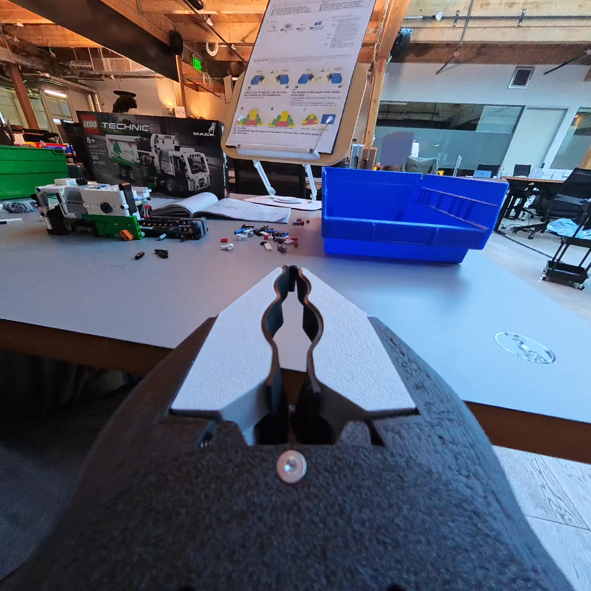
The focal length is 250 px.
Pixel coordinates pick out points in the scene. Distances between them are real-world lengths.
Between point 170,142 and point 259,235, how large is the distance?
18.64 inches

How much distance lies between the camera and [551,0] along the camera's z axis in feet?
13.615

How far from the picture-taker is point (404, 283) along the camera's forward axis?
27.3 centimetres

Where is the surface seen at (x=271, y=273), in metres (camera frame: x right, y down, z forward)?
(-0.012, -0.011, 0.124)

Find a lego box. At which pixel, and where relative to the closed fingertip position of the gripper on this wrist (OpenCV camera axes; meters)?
[150, 153], offset (-0.386, -0.363, 0.509)

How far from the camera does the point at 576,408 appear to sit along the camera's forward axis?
0.446 ft

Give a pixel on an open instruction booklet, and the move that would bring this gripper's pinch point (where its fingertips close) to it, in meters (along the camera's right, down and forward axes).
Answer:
[223, 207], offset (-0.154, -0.174, 0.383)

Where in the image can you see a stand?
[297,83]

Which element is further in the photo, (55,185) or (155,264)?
(55,185)

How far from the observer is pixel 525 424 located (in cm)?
13.5

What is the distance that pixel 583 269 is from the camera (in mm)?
2184

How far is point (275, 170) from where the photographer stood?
5.188 feet

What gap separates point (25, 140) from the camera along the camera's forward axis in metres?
4.480

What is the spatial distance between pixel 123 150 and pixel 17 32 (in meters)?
8.303

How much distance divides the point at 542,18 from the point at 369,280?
25.009 feet

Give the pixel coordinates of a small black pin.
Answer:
(292, 277)

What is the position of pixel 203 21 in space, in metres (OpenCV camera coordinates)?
(-1.757, -5.235, 4.741)

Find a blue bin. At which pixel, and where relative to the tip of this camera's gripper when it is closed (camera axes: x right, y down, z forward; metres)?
(403, 214), offset (0.243, -0.167, 0.405)

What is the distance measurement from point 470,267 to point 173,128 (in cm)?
73.8

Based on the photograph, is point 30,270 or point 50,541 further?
point 30,270

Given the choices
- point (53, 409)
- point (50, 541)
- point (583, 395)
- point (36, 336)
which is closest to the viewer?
point (50, 541)

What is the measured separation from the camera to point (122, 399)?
30.8 cm
